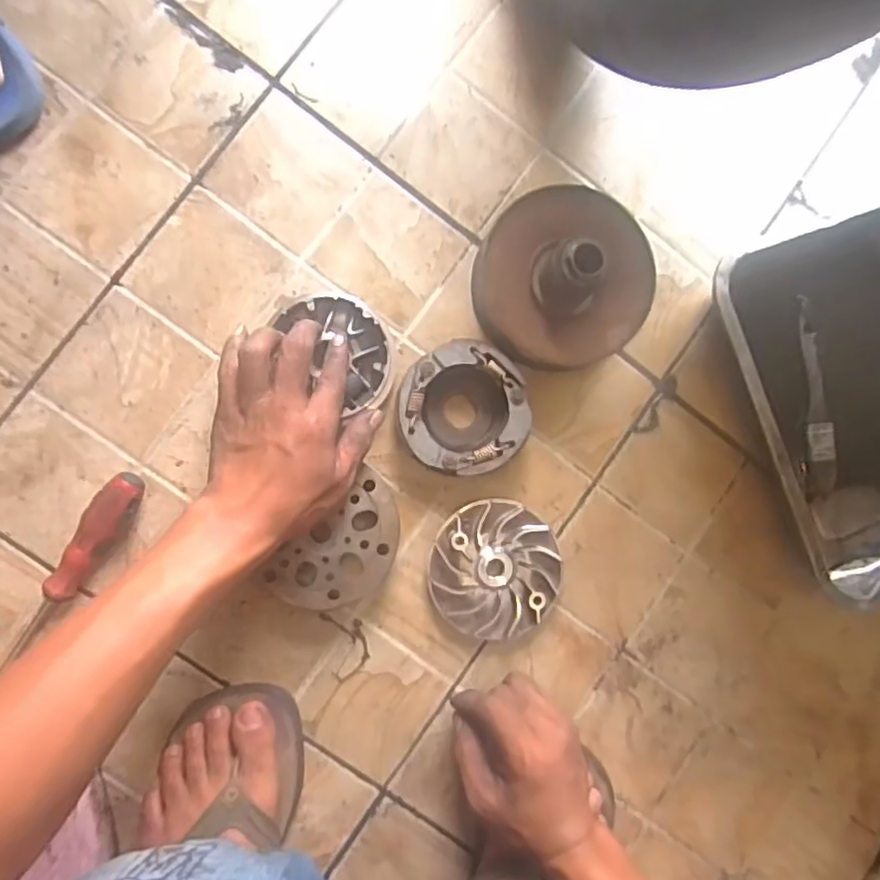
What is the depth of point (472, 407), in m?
0.50
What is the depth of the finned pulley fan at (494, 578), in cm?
52.4
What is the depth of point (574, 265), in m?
0.47
